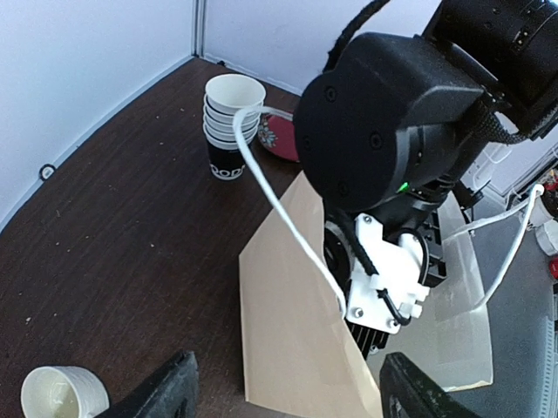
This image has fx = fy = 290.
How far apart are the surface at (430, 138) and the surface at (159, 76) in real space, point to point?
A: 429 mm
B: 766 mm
B
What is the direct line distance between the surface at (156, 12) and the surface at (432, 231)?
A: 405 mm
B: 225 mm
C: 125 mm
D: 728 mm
D
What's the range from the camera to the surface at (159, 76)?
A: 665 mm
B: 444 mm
A
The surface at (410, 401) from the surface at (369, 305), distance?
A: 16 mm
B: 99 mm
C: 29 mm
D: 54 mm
B
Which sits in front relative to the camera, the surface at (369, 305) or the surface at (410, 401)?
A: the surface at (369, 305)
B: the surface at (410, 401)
B
